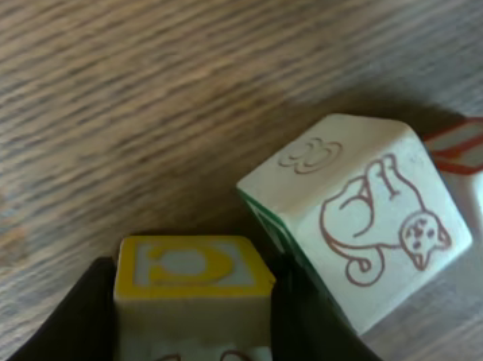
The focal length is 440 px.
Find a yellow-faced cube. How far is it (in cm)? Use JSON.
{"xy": [192, 292], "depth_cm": 7.7}
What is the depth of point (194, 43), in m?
0.104
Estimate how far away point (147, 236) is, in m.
0.101
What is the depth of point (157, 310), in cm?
7.5
